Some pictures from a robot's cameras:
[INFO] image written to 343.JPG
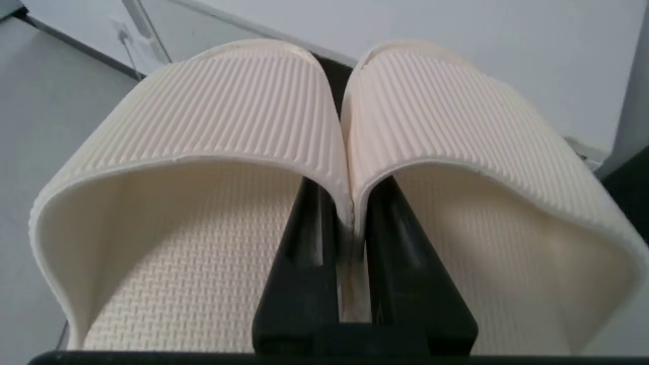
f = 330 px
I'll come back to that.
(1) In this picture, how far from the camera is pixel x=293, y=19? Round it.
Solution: 42cm
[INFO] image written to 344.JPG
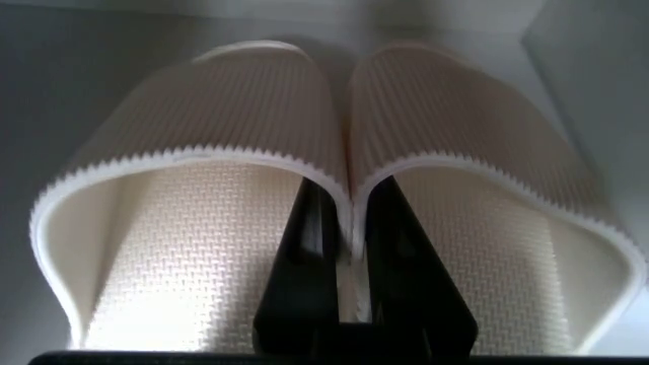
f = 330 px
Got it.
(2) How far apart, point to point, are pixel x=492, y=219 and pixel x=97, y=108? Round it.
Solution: 24cm
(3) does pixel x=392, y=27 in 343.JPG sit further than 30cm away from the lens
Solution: Yes
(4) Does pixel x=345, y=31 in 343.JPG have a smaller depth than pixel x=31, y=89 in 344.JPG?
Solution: No
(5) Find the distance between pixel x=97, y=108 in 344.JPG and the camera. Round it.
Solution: 21cm
